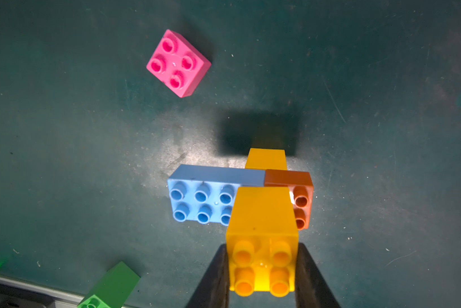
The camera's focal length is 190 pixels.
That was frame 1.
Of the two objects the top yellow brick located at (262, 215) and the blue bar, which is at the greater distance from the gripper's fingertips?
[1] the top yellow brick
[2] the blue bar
[2]
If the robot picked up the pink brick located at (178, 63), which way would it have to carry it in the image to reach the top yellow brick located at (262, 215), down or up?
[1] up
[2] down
[2]
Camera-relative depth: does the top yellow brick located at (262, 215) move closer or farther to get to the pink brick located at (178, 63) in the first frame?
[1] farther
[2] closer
[1]
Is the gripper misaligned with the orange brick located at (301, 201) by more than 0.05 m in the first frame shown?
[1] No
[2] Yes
[1]
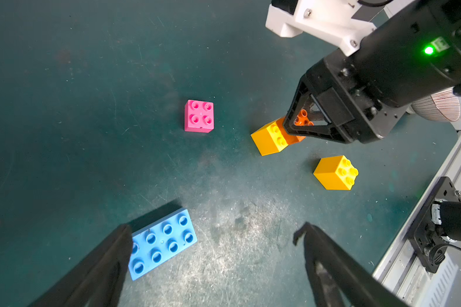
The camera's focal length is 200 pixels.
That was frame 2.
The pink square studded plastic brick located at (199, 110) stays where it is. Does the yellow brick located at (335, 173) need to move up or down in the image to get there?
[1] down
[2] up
[2]
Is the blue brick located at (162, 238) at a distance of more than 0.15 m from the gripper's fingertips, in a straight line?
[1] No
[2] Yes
[1]
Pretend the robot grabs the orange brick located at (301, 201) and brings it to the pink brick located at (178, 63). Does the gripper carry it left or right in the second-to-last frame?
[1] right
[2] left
[2]
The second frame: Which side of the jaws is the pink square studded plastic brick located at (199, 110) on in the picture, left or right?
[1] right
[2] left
[2]
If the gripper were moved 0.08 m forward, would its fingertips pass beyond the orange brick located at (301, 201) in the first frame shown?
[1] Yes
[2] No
[1]
